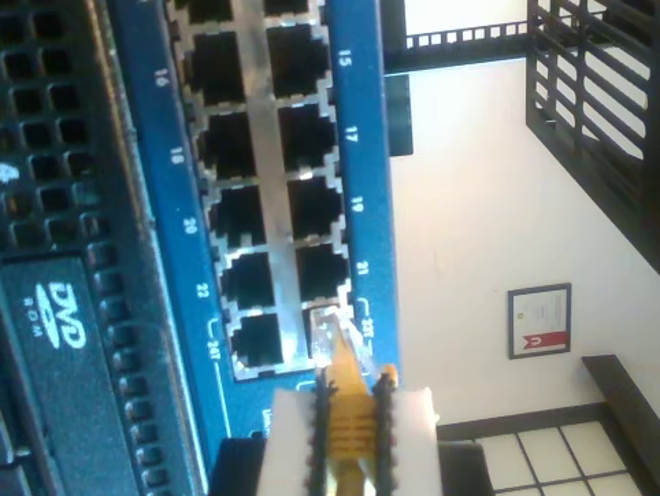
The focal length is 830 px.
I'd like the distance from the camera to pixel x=607, y=314. about 3.99 metres
I'd like the distance from the camera to pixel x=500, y=413. about 4.16 metres
I'd like the distance from the camera to pixel x=601, y=344. about 4.06 metres
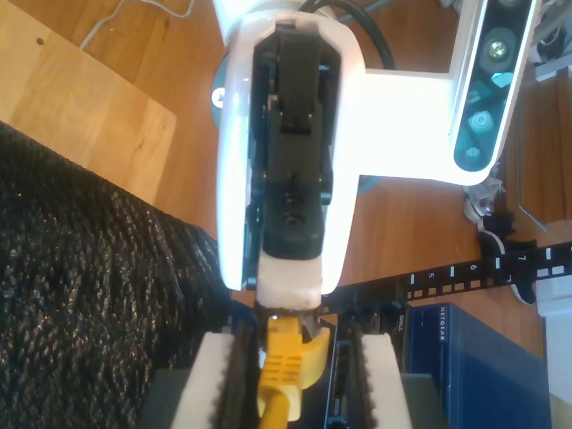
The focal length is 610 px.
I'd like the distance from the camera to pixel x=1, y=260. about 0.48 metres
I'd like the distance from the camera to pixel x=534, y=83. about 3.55 metres
I'd like the distance from the camera to pixel x=432, y=40. about 3.22 metres
